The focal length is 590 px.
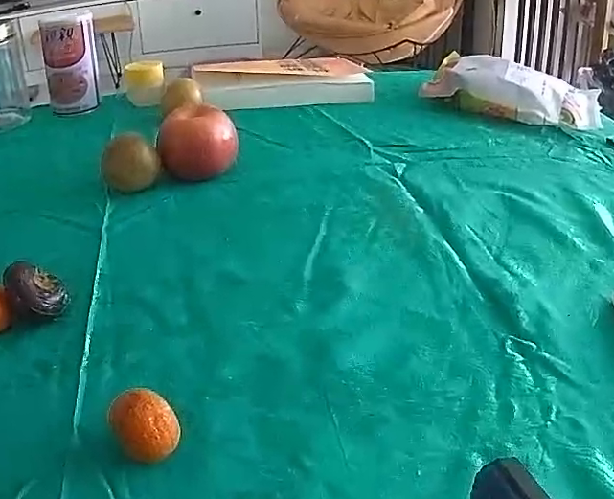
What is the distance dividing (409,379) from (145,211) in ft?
0.818

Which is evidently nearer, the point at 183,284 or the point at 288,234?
the point at 183,284

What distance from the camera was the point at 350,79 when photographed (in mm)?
675

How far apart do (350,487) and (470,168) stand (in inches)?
14.27

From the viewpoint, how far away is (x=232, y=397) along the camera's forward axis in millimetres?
274

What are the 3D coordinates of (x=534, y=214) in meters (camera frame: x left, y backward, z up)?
(-0.182, -0.446, 0.030)

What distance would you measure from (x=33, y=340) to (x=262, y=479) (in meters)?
0.160

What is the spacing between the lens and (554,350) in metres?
0.307

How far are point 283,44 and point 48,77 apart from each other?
2.550 metres

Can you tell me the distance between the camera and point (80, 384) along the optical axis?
0.274 metres

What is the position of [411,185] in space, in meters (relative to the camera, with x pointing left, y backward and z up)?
(-0.087, -0.482, 0.053)

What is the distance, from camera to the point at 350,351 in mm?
306

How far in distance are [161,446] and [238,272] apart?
156 millimetres

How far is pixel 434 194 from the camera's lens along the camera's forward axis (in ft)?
1.525

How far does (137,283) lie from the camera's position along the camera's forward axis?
13.90 inches

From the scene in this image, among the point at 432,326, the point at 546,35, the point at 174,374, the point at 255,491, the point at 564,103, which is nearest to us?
the point at 255,491

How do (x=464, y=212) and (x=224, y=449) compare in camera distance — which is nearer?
(x=224, y=449)

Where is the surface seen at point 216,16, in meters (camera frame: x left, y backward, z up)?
(0.432, -2.826, 1.195)

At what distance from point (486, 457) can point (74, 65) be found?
1.968ft

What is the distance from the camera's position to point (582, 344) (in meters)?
0.312

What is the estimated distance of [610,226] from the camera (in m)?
0.433

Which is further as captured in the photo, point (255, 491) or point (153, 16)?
point (153, 16)

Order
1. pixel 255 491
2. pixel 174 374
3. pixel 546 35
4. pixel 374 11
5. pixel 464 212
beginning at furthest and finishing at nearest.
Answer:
pixel 374 11
pixel 546 35
pixel 464 212
pixel 174 374
pixel 255 491
